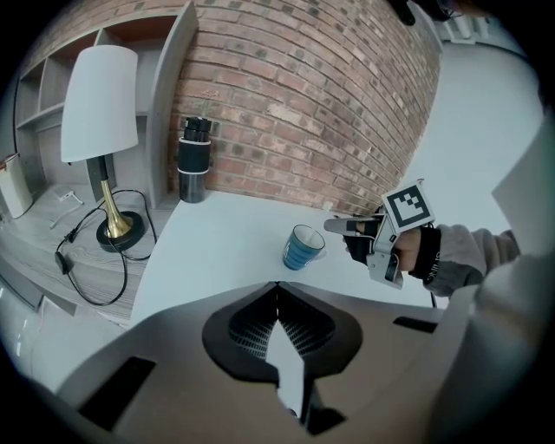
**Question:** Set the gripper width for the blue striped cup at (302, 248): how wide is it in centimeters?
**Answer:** 7.0cm

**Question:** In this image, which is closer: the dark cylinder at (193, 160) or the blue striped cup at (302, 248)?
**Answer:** the blue striped cup

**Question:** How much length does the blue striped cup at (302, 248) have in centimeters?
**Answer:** 10.6cm

